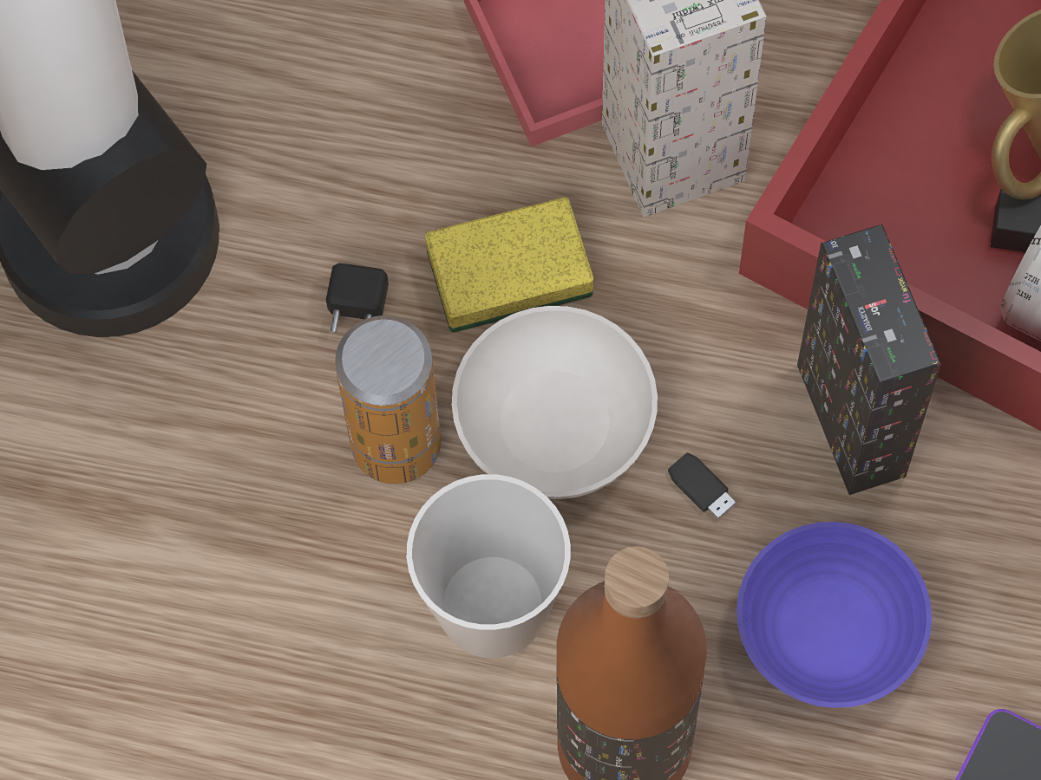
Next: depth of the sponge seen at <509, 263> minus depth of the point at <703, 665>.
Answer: 0.26 m
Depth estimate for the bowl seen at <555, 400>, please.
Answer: 1.73 m
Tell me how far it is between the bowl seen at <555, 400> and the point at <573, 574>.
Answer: 0.11 m
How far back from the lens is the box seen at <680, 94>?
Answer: 1.64 m
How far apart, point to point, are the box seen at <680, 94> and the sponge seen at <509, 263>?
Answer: 0.16 m
